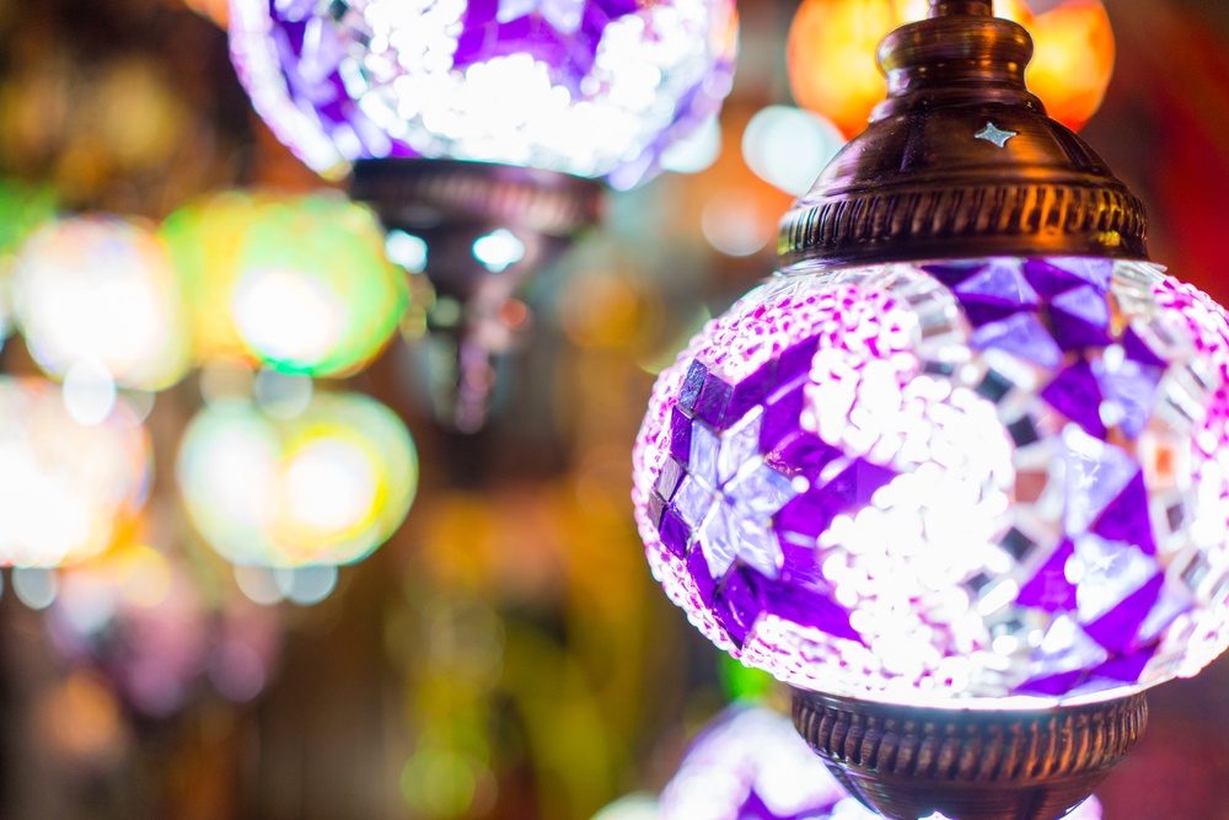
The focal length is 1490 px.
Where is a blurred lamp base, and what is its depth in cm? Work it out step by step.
Position in the image: (476, 255)
Opposite edges: (476, 164), (476, 429)
Span in the image = 429 − 164 = 265 px
Real span ≈ 8.5 cm
Distance from the camera = focal length × real span ÷ span in the image = 1490 × 8.5 ÷ 265 = 47.8 cm
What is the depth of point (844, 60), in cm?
65.4
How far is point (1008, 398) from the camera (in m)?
0.324
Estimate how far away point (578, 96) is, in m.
0.425
